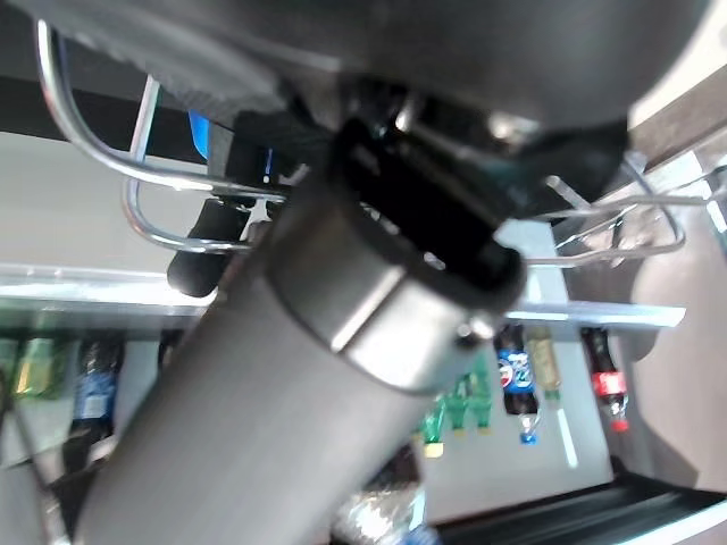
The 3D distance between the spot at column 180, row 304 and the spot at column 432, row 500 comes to 24.4 inches.
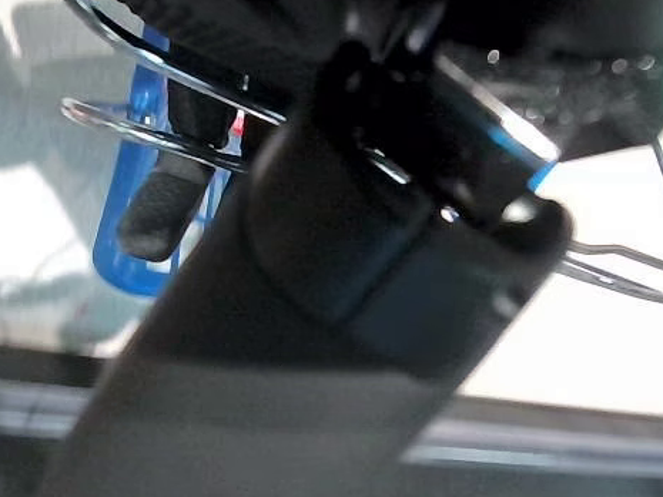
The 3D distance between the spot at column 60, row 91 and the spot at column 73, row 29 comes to 2.3 inches.
